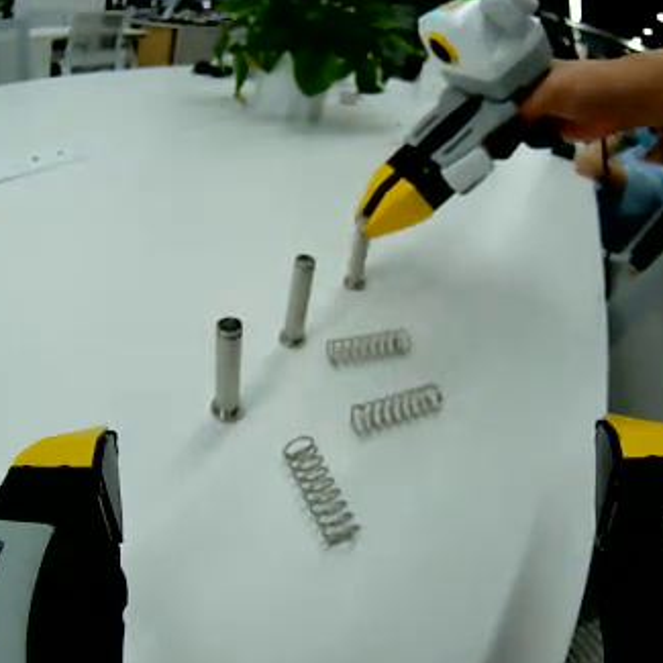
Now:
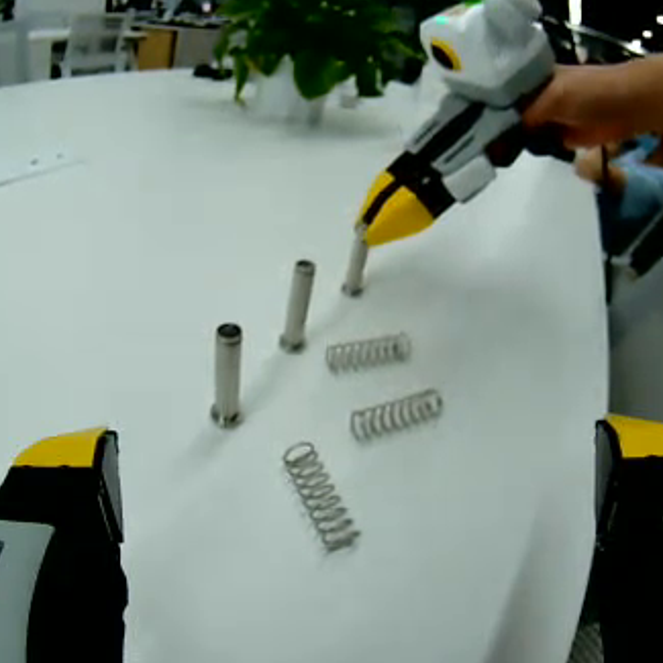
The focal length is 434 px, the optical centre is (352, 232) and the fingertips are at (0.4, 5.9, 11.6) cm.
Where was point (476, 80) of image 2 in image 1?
[474, 74]
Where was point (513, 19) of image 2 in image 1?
[510, 14]
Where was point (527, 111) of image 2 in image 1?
[524, 104]
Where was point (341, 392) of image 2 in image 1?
[342, 387]
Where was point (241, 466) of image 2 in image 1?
[242, 461]
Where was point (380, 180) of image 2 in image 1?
[380, 173]
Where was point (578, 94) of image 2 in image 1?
[575, 89]
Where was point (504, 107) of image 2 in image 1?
[502, 99]
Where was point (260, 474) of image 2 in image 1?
[260, 469]
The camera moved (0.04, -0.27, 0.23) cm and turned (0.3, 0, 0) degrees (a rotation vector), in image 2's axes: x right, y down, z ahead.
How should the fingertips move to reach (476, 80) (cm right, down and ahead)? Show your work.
In image 1: (474, 74)
Lens distortion: too large to triangulate
Depth by eye: about 26.5 cm
Right of the camera: about 8.2 cm
Down from the camera: about -10.0 cm
From the fingertips = (right, down, depth) - fingertips = (8.2, -10.0, 26.5) - (0.4, 5.9, 11.6) = (7.8, -15.9, 14.9) cm
Is that point where the fingertips would close? no
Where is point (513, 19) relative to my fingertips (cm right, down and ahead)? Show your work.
In image 1: (510, 14)
Lens distortion: too large to triangulate
Depth by eye: about 23.3 cm
Right of the camera: about 10.0 cm
Down from the camera: about -13.2 cm
From the fingertips = (right, down, depth) - fingertips = (10.0, -13.2, 23.3) - (0.4, 5.9, 11.6) = (9.6, -19.1, 11.7) cm
Is that point where the fingertips would close? no
